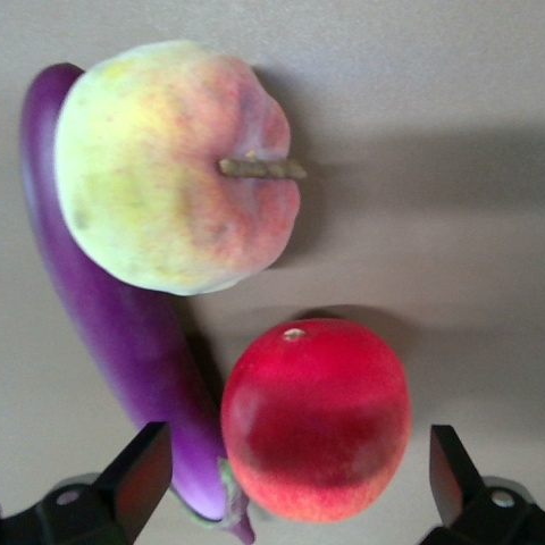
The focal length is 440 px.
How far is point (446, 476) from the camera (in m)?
0.12
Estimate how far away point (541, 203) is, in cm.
17.1
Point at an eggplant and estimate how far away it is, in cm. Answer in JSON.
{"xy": [128, 328], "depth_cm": 18.2}
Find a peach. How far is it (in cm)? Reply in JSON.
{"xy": [151, 122], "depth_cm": 11.4}
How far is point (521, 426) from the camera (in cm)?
21.1
